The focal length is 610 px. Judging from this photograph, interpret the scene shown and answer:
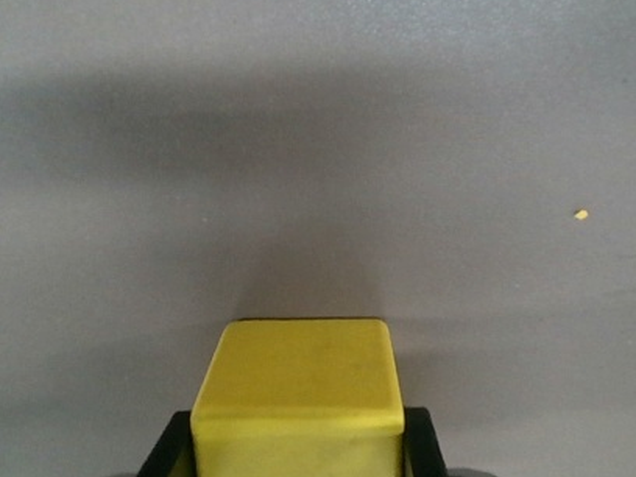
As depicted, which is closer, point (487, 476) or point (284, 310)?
point (487, 476)

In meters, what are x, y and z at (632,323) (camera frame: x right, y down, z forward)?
(0.095, 0.026, 0.178)

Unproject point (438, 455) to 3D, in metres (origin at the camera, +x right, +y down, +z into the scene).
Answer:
(0.027, 0.048, 0.133)

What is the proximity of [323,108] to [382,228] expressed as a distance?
38 mm

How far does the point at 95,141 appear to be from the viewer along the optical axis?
0.168m

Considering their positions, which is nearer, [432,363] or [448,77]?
[448,77]

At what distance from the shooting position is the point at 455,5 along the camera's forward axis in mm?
153

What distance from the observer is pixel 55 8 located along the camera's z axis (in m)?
0.158

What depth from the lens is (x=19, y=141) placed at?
169 mm

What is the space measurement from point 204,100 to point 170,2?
26 millimetres

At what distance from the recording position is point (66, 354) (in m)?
0.189

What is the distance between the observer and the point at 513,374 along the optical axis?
18.5 cm

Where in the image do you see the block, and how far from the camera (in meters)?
(300, 381), 0.151 meters

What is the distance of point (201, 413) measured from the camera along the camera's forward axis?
0.140m

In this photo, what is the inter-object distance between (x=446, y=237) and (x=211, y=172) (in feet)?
0.227

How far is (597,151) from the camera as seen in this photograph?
0.534 feet

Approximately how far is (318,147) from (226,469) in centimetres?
8.5
